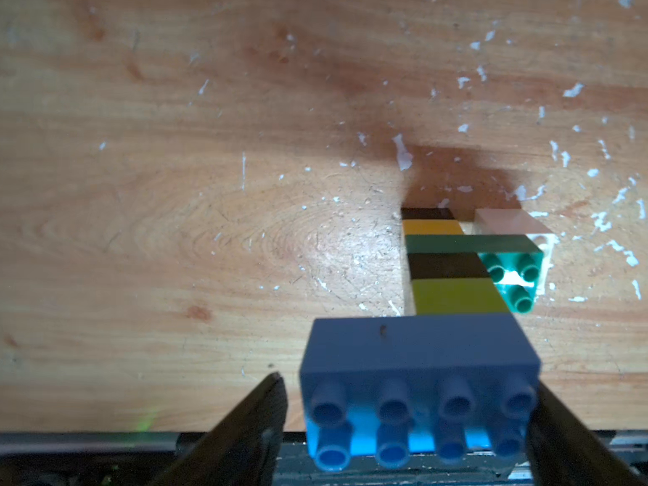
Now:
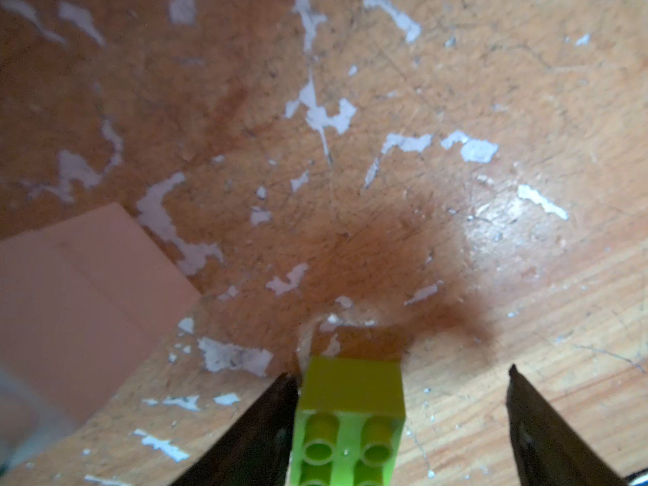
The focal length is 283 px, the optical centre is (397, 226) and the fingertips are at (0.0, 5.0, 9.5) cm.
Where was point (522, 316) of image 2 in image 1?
[600, 328]
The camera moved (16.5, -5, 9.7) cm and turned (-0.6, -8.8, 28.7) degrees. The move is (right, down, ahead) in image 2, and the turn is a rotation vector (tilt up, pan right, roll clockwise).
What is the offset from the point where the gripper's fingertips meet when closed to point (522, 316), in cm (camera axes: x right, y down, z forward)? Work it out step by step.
Same point in image 1: (600, 328)
Lens distortion: small
Corrected for the turn = (600, 328) rotated by (0.6, 8.8, -28.7) degrees = (702, 202)
Disparity in x = 702 - 522 = 180 px
Pixels from centre = 702 - 397 = 305 px
Depth = (focal length × move right - pixels from centre × move ahead) / disparity = (283 × 16.5 - 305 × 9.7) / 180 = (4669.5 - 2958.5) / 180 = 1711 / 180 = 9.5 cm
Right of the camera ≈ 4.2 cm
Down from the camera ≈ 2.8 cm
Offset = (right, down, depth) - fingertips = (4.2, 2.8, 9.5) - (0.0, 5.0, 9.5) = (4.2, -2.2, 0.0) cm
If I closed now, would that point be between the fingertips? no
